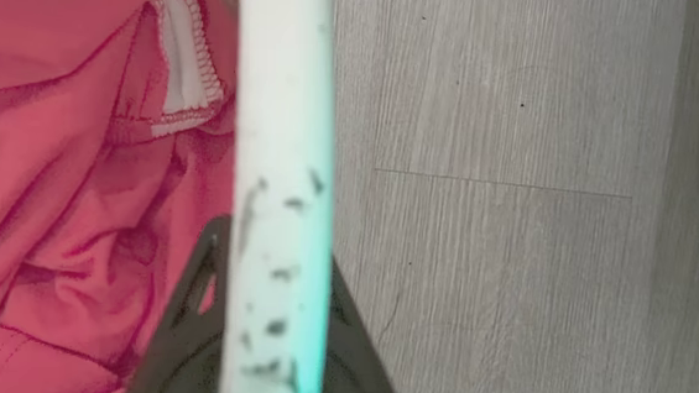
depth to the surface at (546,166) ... 18.5 inches
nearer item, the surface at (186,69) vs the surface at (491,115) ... The surface at (186,69)
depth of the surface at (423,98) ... 18.4 inches
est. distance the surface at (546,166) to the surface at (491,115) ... 2.1 inches
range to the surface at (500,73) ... 18.3 inches
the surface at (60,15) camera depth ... 5.3 inches
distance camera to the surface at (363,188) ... 18.6 inches
